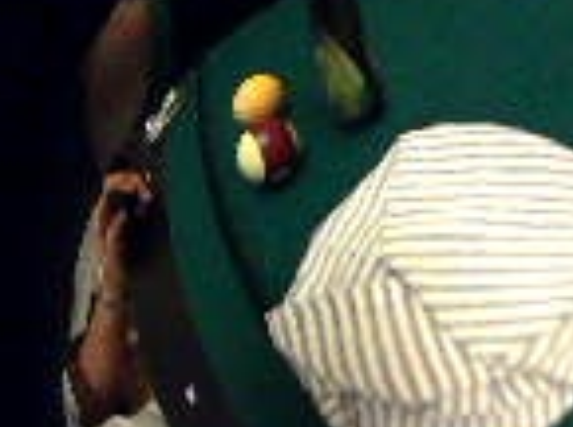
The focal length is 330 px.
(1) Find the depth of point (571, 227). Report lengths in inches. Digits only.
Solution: 6.4
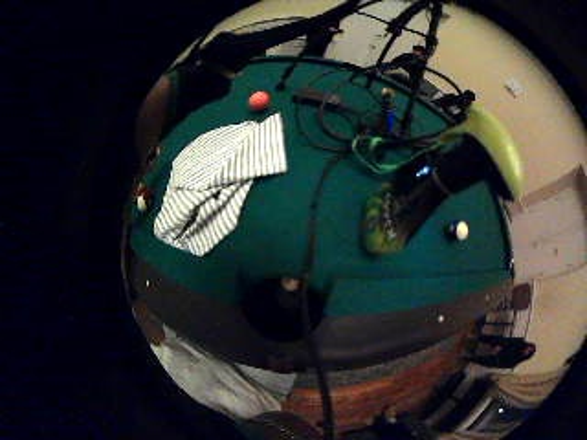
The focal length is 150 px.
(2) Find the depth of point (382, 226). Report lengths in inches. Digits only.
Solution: 7.5
